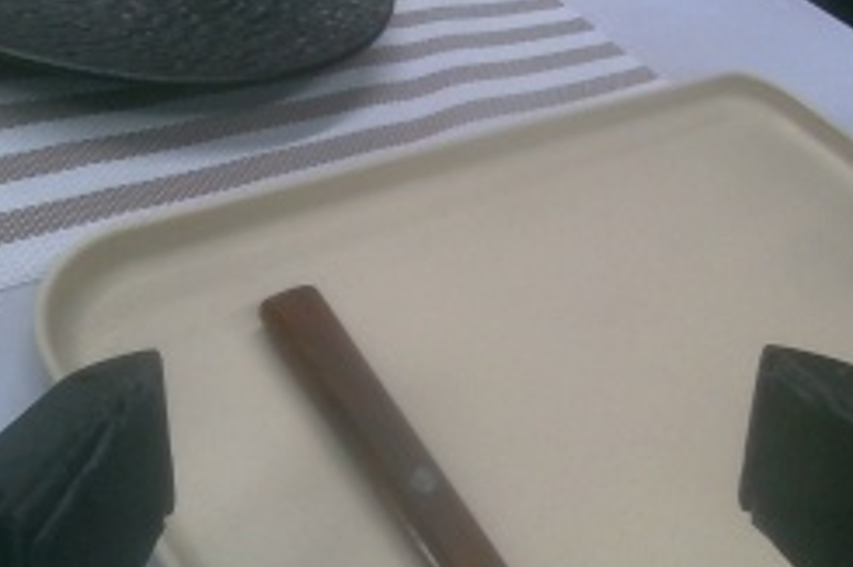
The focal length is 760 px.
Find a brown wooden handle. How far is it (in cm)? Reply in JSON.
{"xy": [384, 457], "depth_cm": 17.6}
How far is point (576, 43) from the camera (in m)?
0.376
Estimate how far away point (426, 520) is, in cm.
17.1
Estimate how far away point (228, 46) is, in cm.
26.3
